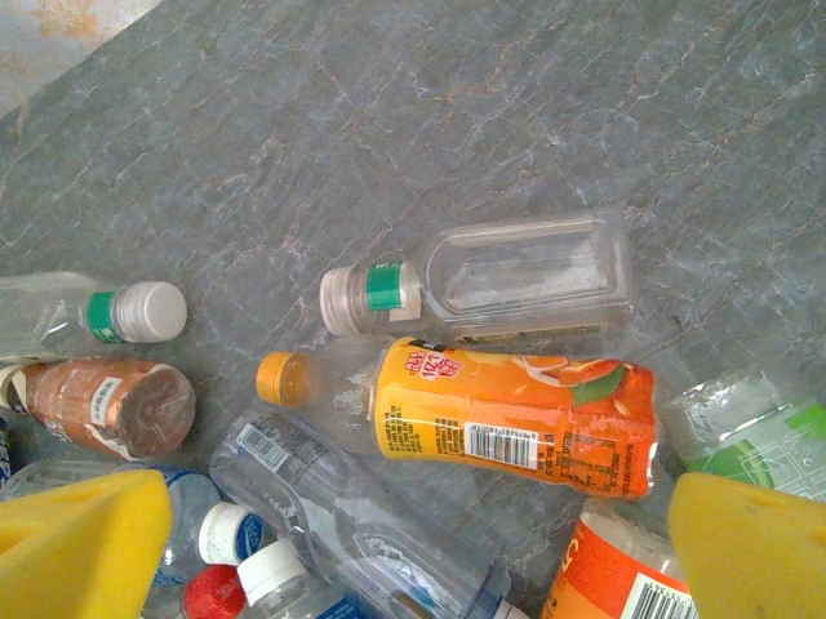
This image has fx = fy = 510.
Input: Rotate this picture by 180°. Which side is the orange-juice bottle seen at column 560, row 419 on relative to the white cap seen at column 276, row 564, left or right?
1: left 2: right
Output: 1
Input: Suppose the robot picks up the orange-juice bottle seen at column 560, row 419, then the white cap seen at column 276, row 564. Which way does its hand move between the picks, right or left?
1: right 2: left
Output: 2
